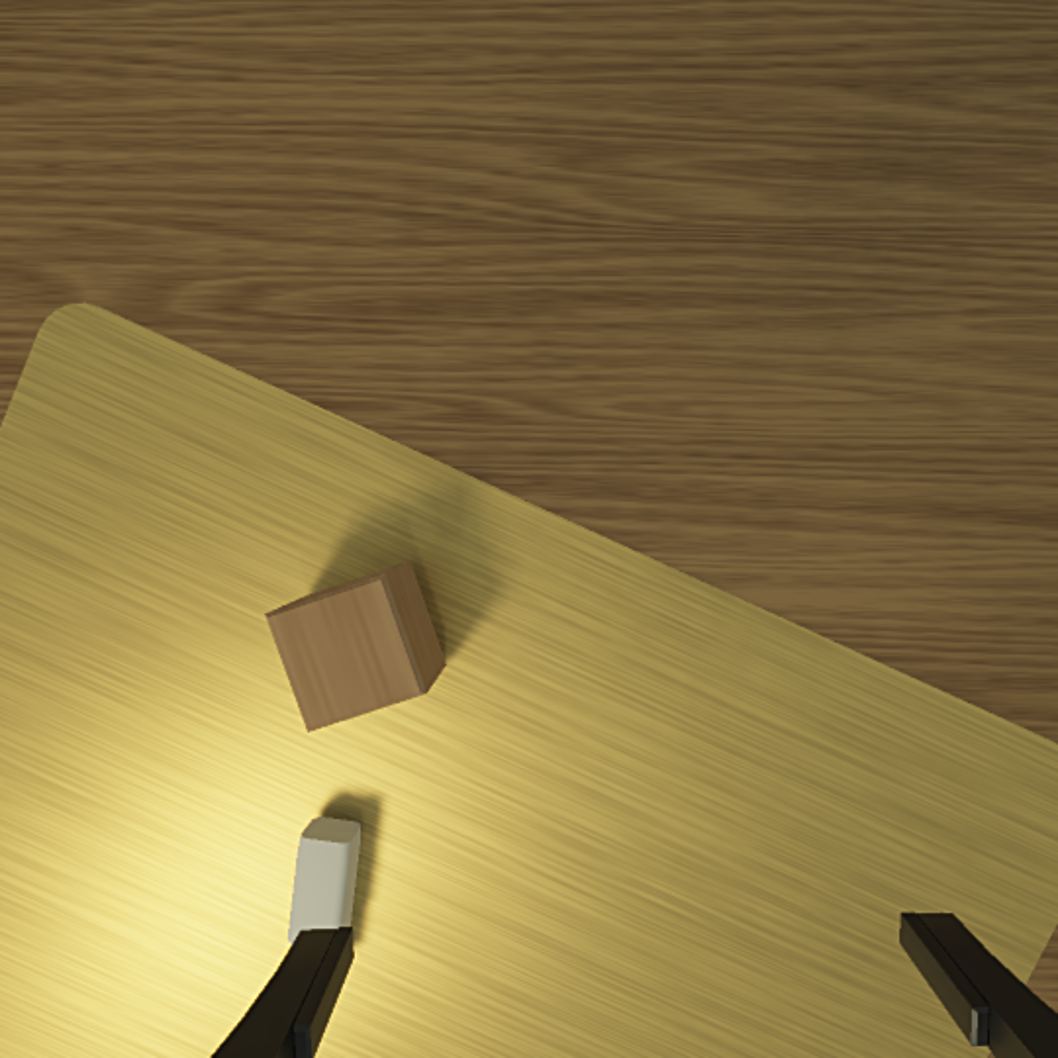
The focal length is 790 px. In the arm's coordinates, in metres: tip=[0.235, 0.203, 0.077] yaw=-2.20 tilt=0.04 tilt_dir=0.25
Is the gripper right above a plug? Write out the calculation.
Plug: pixel (324, 876)
Going straight down, the gripper lands at: (601, 692)
Gap right in the picture ≈ -0.092 m
Gap up in the picture ≈ -0.056 m
Picture right, in the arm's axes = (cos(yaw), sin(yaw)) = (cos(-2.20), sin(-2.20)) = (-0.589, -0.808)
Picture up, in the arm's axes = (-sin(yaw), cos(yaw)) = (0.808, -0.589)
Move = gap right × picture right + gap up × picture up = -0.092 × (-0.589, -0.808) + (-0.056) × (0.808, -0.589) = (0.009, 0.107) m
Goal = tip + move = (0.235, 0.203) + (0.009, 0.107) = (0.244, 0.310) m
Length of the move = √(0.009² + 0.107²) = 0.107 m
Lined up (within 0.02 m)? 0.107 ≥ 0.02, so no
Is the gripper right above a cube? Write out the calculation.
Cube: pixel (357, 647)
Going straight down, the gripper lands at: (601, 692)
Gap right in the picture ≈ -0.073 m
Gap up in the picture ≈ 0.025 m
Picture right, in the arm's axes = (cos(yaw), sin(yaw)) = (cos(-2.20), sin(-2.20)) = (-0.589, -0.808)
Picture up, in the arm's axes = (-sin(yaw), cos(yaw)) = (0.808, -0.589)
Move = gap right × picture right + gap up × picture up = -0.073 × (-0.589, -0.808) + 0.025 × (0.808, -0.589) = (0.063, 0.044) m
Goal = tip + move = (0.235, 0.203) + (0.063, 0.044) = (0.298, 0.247) m
Length of the move = √(0.063² + 0.044²) = 0.077 m
Lined up (within 0.02 m)? 0.077 ≥ 0.02, so no
